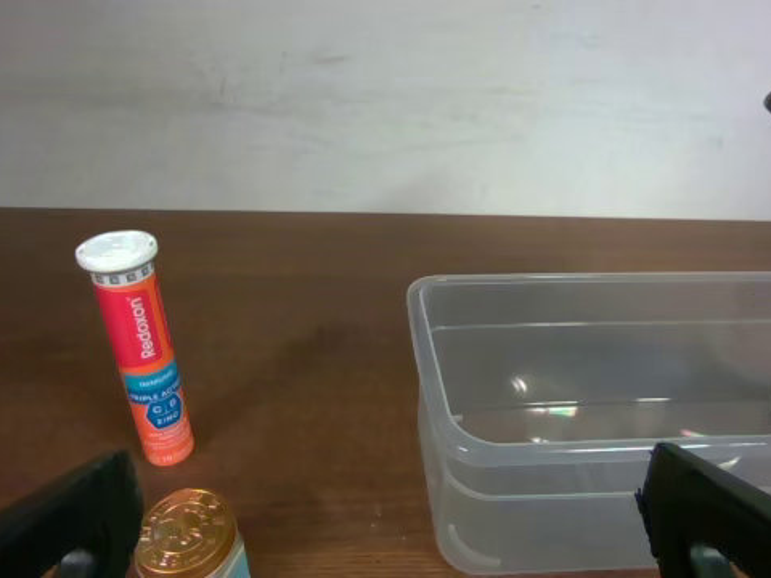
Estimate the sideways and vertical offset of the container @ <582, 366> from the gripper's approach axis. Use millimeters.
To line the gripper up with the container @ <582, 366> in its own frame, it should move 121 mm right and 123 mm down.
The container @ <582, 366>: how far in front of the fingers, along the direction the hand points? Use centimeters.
21.4 cm from the fingertips.
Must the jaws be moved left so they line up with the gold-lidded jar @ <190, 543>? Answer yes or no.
Yes
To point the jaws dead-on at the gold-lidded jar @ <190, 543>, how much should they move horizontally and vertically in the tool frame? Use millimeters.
It's 82 mm left and 110 mm down in the gripper's frame.
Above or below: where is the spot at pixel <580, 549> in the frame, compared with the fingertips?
In the frame, the spot at pixel <580, 549> is below the fingertips.
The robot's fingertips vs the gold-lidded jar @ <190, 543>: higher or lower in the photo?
The robot's fingertips are higher in the photo.
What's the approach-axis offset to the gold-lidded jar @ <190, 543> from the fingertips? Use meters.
Around 0.070 m forward.
